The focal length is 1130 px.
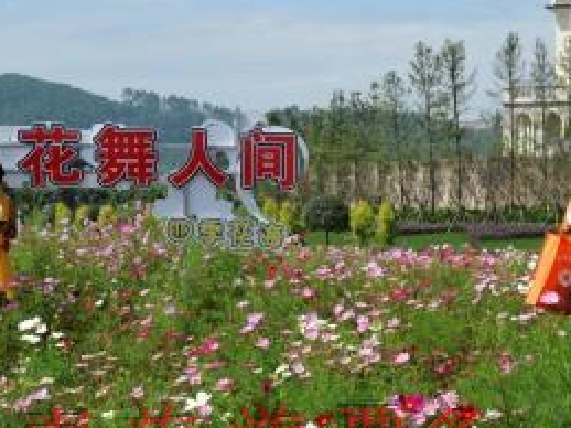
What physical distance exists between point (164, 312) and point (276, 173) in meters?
3.41

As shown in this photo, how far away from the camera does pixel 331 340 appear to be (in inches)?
220

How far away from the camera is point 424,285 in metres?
6.98

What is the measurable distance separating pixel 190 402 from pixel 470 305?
2.37 metres

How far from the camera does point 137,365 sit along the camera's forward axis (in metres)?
6.17

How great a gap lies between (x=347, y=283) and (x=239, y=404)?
2.37 metres

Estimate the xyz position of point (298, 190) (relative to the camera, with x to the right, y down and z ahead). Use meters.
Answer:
(0.42, -0.70, 35.24)

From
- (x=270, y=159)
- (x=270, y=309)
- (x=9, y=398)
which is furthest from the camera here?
(x=270, y=159)

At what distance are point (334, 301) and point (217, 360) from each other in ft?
4.38

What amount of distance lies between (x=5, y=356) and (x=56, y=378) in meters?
0.80

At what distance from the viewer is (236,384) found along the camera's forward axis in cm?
520

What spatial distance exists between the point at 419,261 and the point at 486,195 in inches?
985

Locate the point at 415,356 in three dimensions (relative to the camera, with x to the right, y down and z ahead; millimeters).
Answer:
(658, 719, 5666)

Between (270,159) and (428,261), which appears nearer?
(428,261)

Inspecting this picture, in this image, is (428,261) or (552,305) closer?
(552,305)

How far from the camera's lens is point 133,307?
7462mm

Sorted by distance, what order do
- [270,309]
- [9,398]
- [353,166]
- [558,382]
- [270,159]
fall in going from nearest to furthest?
1. [558,382]
2. [9,398]
3. [270,309]
4. [270,159]
5. [353,166]

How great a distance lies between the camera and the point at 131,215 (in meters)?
11.2

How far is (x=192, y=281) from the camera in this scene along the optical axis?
24.2ft

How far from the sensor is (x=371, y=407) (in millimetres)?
4665

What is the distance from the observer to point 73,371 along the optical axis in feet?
20.2

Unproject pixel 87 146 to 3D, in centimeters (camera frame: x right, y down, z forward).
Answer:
(-178, -59, 1042)
